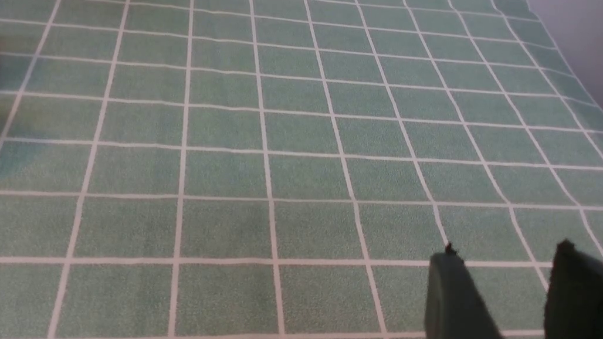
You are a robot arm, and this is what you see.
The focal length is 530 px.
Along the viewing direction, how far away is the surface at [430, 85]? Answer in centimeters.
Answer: 40.2 cm or so.
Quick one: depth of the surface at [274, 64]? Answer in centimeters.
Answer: That's 38.6 cm.
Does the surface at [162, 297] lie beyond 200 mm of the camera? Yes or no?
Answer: Yes.
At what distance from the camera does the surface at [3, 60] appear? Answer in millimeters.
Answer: 336 mm or so.
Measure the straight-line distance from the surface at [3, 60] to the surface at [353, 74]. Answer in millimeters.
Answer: Best guess: 234 mm.
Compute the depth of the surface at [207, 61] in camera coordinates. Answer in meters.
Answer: Depth: 0.374 m.
